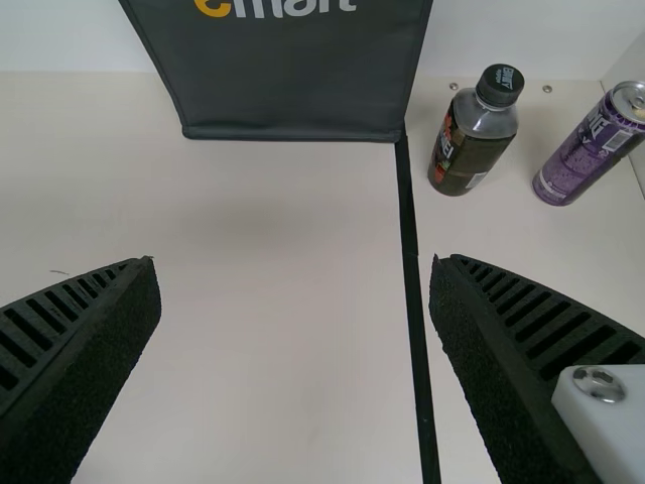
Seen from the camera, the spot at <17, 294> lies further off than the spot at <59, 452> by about thirty-eight centimetres.
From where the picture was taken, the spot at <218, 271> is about forty-six centimetres away.
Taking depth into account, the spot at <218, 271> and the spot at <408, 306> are twenty-two centimetres apart.
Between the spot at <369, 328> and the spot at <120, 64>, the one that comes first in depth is the spot at <369, 328>.
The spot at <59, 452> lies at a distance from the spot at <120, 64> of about sixty-five centimetres.
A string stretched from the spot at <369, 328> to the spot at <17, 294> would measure forty centimetres.
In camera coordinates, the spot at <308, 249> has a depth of forty-eight centimetres.
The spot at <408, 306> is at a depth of forty-five centimetres.
